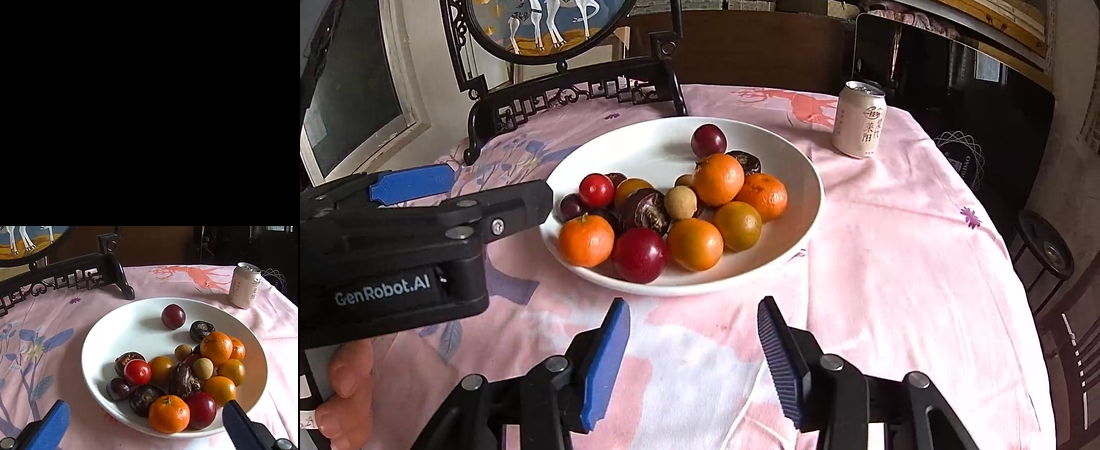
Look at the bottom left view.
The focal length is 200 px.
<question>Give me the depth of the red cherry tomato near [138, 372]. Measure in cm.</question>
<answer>22.5 centimetres.</answer>
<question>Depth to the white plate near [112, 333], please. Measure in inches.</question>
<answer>12.3 inches.</answer>
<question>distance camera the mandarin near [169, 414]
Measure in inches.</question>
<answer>6.7 inches.</answer>
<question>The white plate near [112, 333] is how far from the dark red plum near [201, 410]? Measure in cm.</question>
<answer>18.3 centimetres.</answer>
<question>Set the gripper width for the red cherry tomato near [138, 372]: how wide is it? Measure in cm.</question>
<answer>3.1 centimetres.</answer>
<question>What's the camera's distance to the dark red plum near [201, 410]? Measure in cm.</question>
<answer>18.9 centimetres.</answer>
